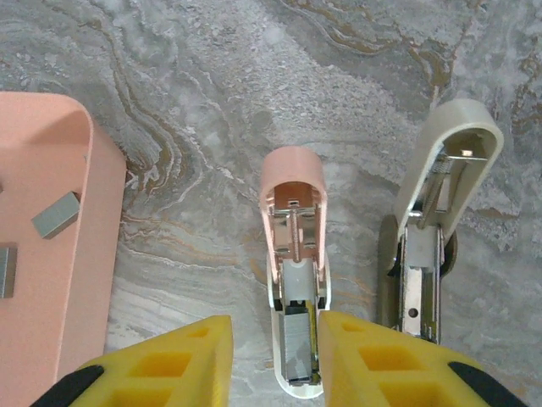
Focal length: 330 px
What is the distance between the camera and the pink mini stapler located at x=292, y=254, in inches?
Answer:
5.5 in, roughly.
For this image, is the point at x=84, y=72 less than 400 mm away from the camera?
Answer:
yes
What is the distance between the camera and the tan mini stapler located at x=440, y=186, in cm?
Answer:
The camera is 12.7 cm from the tan mini stapler located at x=440, y=186.
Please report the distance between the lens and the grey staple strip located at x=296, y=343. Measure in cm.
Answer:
Maybe 14.1 cm.
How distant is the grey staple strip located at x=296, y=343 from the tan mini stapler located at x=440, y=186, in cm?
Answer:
Straight line: 8.7 cm.
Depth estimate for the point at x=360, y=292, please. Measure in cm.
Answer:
Roughly 16.1 cm from the viewpoint.
